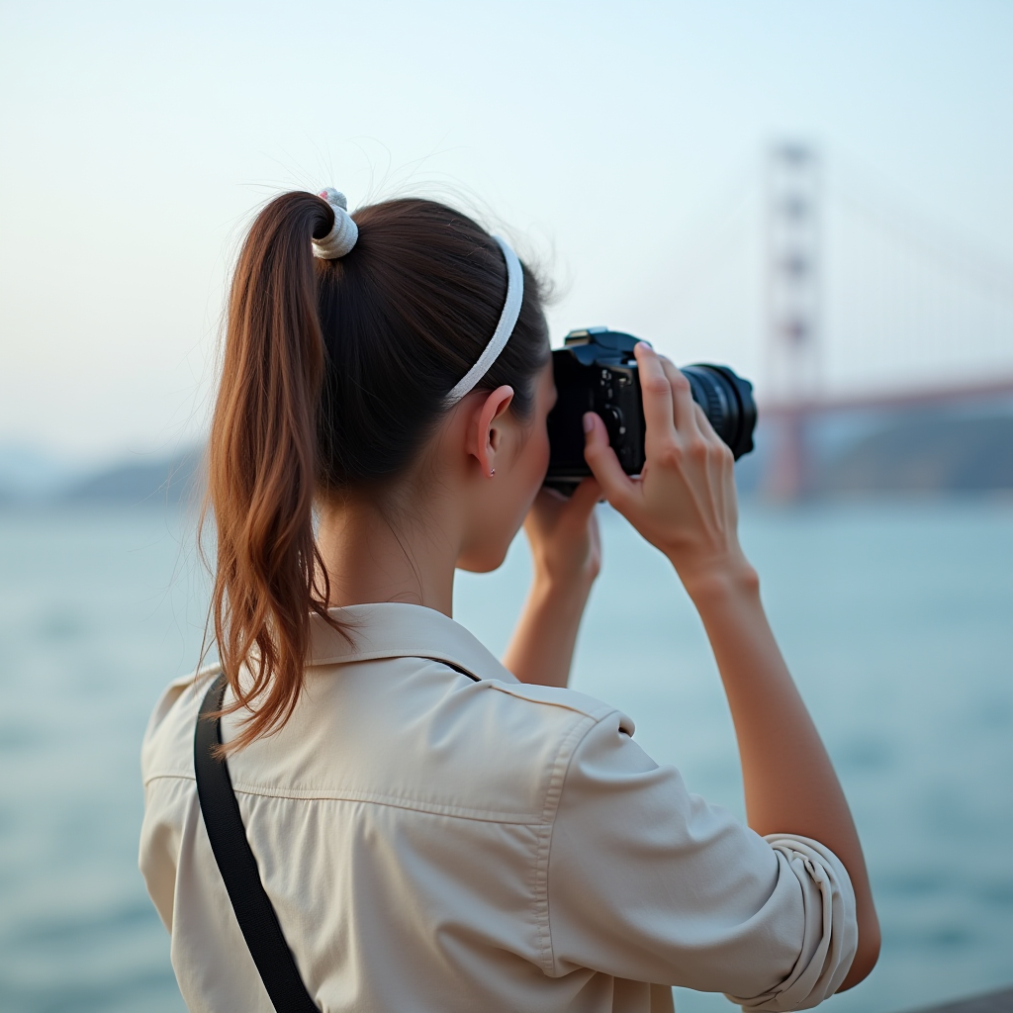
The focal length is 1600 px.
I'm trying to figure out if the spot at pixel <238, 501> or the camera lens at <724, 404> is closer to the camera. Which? The spot at pixel <238, 501>
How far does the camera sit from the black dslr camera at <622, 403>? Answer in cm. 96.3 centimeters
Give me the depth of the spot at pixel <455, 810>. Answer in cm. 71.6 centimeters
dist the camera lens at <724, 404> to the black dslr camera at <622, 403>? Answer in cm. 10.5 centimeters
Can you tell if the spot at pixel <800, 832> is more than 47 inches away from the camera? No
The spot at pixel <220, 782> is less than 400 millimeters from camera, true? No
